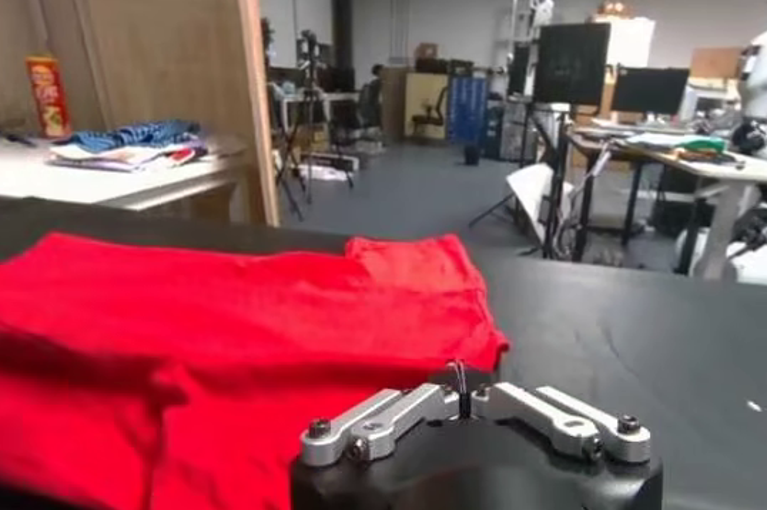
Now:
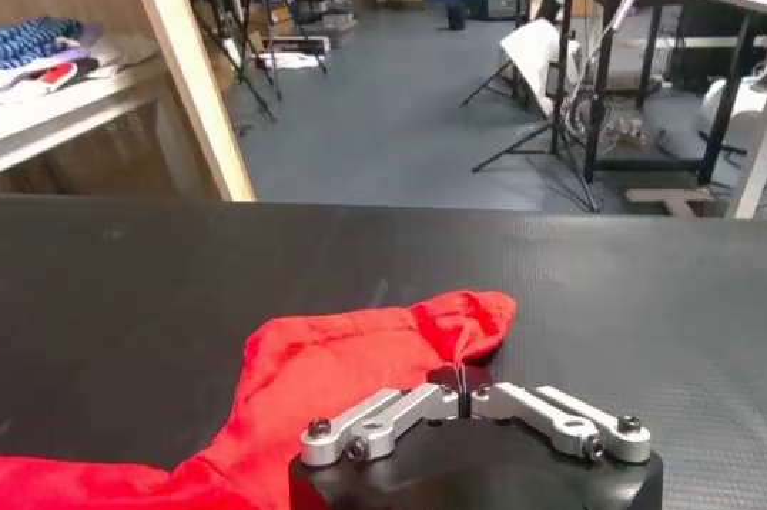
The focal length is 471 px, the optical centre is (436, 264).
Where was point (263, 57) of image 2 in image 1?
[300, 168]
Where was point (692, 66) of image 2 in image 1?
[671, 216]
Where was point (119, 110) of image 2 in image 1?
[208, 186]
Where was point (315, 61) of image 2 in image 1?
[344, 177]
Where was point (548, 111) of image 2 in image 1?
[541, 236]
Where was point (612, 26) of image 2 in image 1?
[592, 173]
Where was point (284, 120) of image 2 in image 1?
[311, 220]
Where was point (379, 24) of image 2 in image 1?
[404, 153]
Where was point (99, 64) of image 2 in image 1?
[207, 152]
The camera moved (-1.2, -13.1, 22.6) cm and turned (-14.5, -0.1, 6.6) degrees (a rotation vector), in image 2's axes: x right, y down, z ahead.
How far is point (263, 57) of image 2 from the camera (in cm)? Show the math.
In image 1: (300, 168)
Lens distortion: small
With the camera's turn undone = (300, 168) rotated by (14.5, 0.1, -6.6) degrees = (271, 53)
Shift in x = 271 - 263 = 8 px, too small to triangulate
Depth by eye ≈ 396.1 cm
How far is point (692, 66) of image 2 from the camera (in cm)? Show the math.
In image 1: (671, 216)
Lens distortion: small
With the camera's turn undone = (671, 216) rotated by (14.5, 0.1, -6.6) degrees = (673, 60)
Shift in x = 673 - 692 = -19 px
Pixels from centre = 673 - 436 = 237 px
Depth = (focal length · move right - pixels from centre · move ahead) / shift = (471 · (-1.2) - 237 · 22.6) / (-19) = (-565.2 - 5356.2) / (-19) = -5921.4 / (-19) = 311.7 cm
